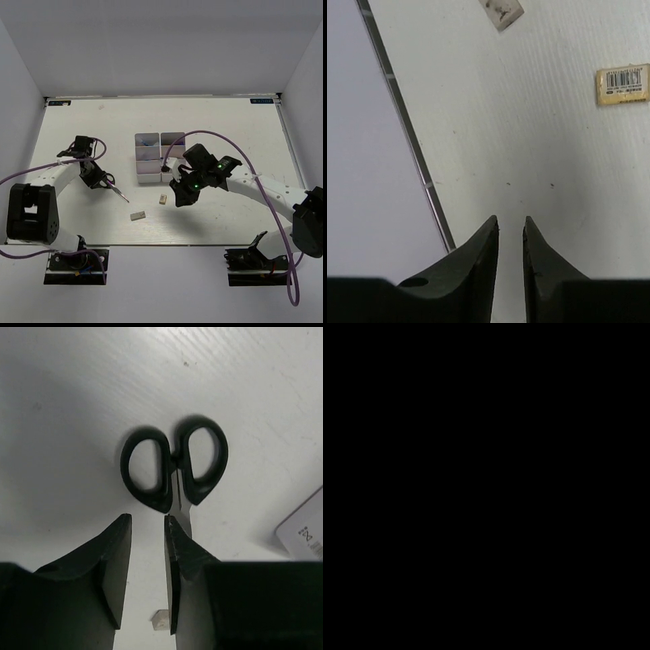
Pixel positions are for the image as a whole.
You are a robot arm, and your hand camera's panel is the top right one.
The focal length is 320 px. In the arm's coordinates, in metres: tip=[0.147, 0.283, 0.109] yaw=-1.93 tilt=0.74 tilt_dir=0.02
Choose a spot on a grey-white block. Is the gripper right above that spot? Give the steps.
Grey-white block: at (497, 3)
Spot straight below the gripper: (558, 184)
Offset right in the image: about -0.041 m
Offset up in the image: about 0.123 m
Image right, in the arm's axes = (cos(yaw), sin(yaw)) = (cos(-1.93), sin(-1.93)) = (-0.352, -0.936)
Image up, in the arm's axes = (-sin(yaw), cos(yaw)) = (0.936, -0.352)
Move = offset right * image right + offset up * image up = -0.041 * (-0.352, -0.936) + 0.123 * (0.936, -0.352) = (0.130, -0.005) m
New position = tip + move = (0.147, 0.283) + (0.130, -0.005) = (0.277, 0.278) m
Distance to move = sqrt(0.130^2 + (-0.005)^2) = 0.130 m
Lined up (within 0.02 m)? 0.130 >= 0.02, so no
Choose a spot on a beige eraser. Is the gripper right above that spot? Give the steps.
Beige eraser: at (623, 84)
Spot straight below the gripper: (558, 184)
Offset right in the image: about 0.044 m
Offset up in the image: about 0.069 m
Image right, in the arm's axes = (cos(yaw), sin(yaw)) = (cos(-1.93), sin(-1.93)) = (-0.352, -0.936)
Image up, in the arm's axes = (-sin(yaw), cos(yaw)) = (0.936, -0.352)
Move = offset right * image right + offset up * image up = 0.044 * (-0.352, -0.936) + 0.069 * (0.936, -0.352) = (0.049, -0.065) m
New position = tip + move = (0.147, 0.283) + (0.049, -0.065) = (0.196, 0.218) m
Distance to move = sqrt(0.049^2 + (-0.065)^2) = 0.081 m
Lined up (within 0.02 m)? 0.081 >= 0.02, so no
